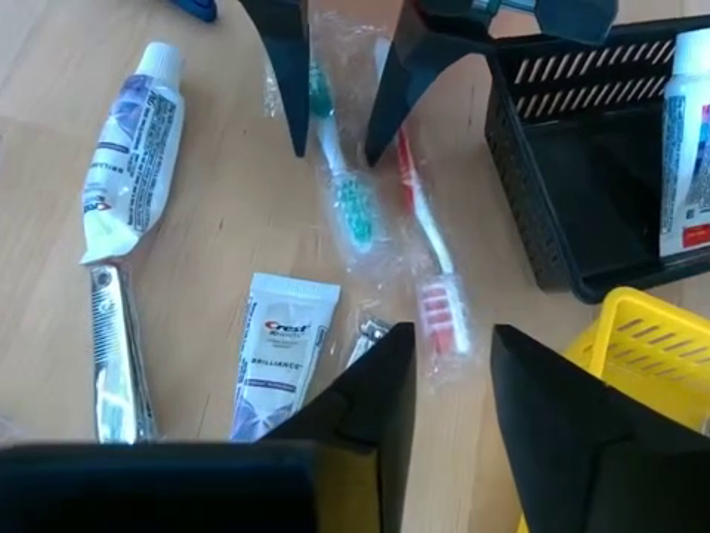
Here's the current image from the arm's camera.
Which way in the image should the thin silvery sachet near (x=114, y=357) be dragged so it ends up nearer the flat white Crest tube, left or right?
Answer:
Right
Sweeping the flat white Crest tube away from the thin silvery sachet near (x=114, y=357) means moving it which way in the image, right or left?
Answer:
Right
